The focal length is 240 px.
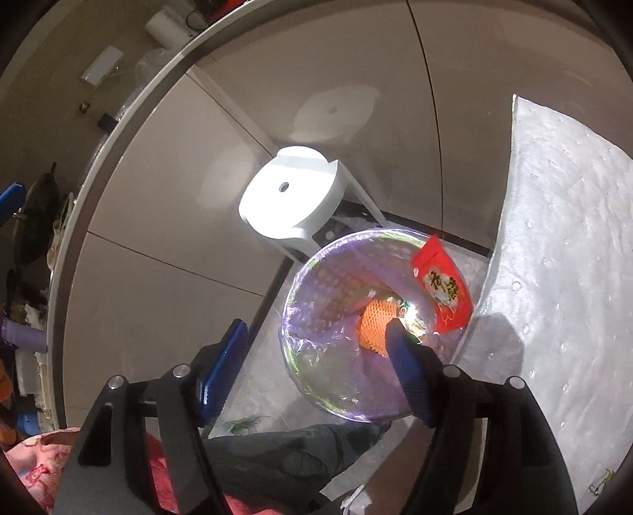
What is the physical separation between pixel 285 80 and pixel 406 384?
537 millimetres

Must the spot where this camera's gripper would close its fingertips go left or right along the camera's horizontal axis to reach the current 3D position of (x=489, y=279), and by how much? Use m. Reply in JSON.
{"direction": "right", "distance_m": 0.107}

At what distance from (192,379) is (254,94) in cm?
62.8

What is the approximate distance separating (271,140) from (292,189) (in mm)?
237

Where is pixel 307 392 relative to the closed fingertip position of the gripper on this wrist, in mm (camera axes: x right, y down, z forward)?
(-13, 148, 179)

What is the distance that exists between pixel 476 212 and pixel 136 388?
679 mm

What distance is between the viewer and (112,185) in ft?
1.288

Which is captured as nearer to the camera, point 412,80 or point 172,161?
point 412,80

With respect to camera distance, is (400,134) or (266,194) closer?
(400,134)

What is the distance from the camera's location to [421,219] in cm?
75.1

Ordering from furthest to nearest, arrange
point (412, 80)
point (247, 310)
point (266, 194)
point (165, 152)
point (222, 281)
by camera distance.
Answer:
1. point (247, 310)
2. point (222, 281)
3. point (266, 194)
4. point (165, 152)
5. point (412, 80)

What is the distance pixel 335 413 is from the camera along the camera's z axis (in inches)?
11.12

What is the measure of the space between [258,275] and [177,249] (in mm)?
364

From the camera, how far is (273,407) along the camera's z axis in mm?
903

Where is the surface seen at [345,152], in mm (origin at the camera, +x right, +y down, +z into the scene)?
(77, -286, 599)

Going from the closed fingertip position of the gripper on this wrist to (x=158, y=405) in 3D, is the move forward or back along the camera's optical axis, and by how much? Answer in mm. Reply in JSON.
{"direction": "back", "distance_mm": 75}

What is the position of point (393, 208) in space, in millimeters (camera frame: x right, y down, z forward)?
(263, -177, 790)

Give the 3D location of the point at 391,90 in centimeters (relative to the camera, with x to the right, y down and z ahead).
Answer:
(12.6, -28.4, 32.0)

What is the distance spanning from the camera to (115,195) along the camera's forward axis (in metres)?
0.407

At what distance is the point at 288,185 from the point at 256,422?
0.993 meters

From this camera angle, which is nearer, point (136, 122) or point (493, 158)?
point (493, 158)

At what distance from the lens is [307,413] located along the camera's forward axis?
32.91 inches

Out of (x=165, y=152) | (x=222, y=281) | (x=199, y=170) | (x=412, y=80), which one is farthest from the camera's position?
(x=222, y=281)

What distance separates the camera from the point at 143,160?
0.433 m

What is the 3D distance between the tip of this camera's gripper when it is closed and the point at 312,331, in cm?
25.3

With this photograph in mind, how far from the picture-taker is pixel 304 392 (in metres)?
0.310

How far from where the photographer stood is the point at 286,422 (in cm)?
85.4
